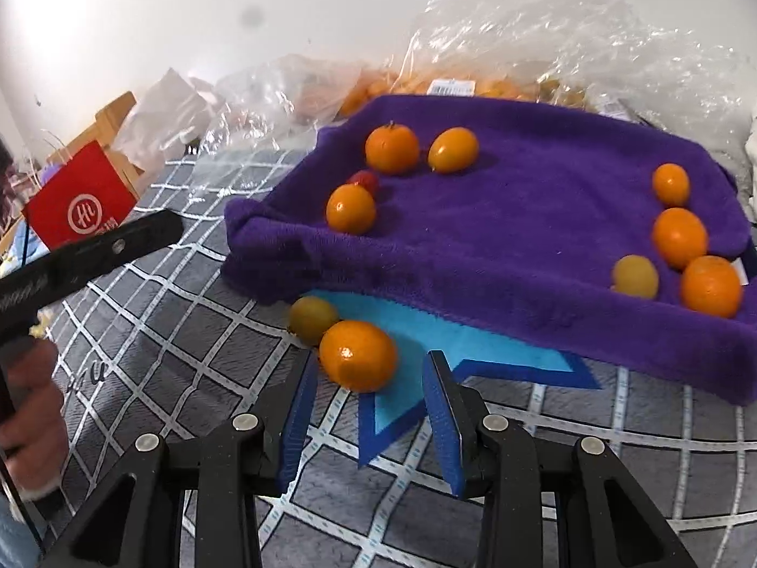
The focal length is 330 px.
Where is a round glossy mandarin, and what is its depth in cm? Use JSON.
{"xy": [358, 356], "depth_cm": 13.4}
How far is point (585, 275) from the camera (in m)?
0.155
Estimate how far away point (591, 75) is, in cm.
24.5
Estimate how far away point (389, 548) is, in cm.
9.6
